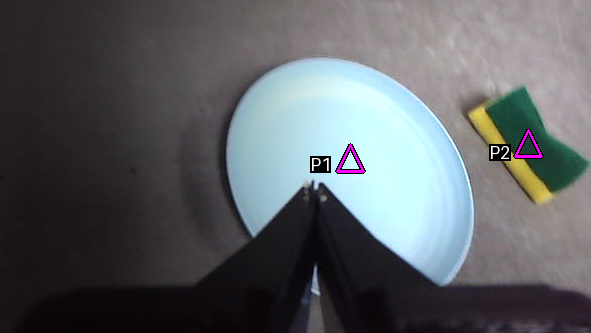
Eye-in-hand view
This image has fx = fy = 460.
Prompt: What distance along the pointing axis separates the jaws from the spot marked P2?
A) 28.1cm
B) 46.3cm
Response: A

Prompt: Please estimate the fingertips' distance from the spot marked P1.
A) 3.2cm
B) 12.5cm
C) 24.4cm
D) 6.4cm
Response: C

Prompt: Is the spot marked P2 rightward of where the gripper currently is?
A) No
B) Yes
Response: B

